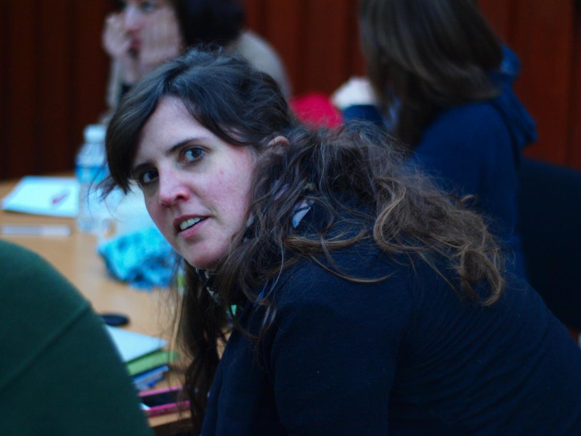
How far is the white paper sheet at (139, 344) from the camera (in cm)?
458.9
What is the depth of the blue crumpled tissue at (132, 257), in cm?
488.4
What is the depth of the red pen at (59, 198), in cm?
588.1
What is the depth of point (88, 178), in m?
5.31
